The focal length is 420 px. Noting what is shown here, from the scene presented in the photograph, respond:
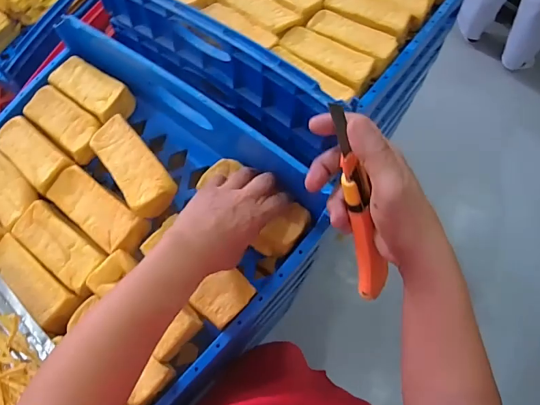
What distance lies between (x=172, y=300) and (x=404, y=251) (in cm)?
19.6

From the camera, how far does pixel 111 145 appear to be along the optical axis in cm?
51.0

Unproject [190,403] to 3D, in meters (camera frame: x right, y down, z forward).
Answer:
(-0.119, 0.322, 0.612)

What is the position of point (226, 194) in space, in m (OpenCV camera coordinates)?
(-0.045, -0.008, 0.431)

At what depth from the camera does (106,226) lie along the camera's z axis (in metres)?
0.48

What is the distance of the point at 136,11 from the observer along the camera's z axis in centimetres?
61.4

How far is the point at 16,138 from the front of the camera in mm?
526

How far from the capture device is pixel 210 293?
1.487 ft

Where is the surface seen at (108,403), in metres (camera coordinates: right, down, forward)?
(-0.123, 0.159, 0.286)

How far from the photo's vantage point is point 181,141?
0.58 meters

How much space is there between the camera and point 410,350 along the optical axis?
347 mm

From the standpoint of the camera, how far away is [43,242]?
474 mm

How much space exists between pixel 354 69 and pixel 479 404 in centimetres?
44.6

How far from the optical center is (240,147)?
538 mm
